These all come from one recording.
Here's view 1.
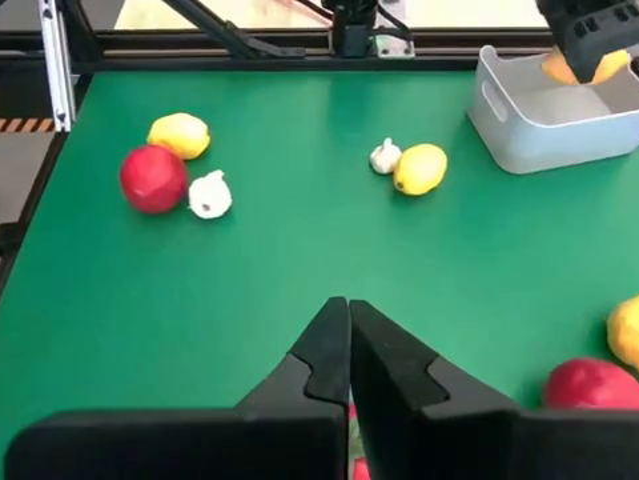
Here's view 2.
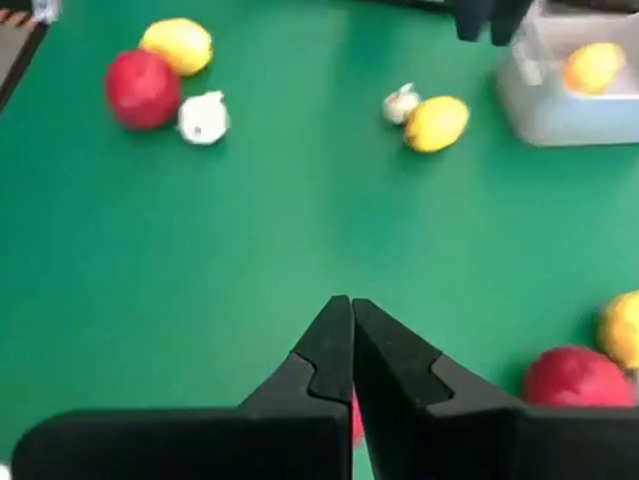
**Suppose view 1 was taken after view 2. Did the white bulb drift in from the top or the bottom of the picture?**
the top

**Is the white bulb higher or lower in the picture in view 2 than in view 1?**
higher

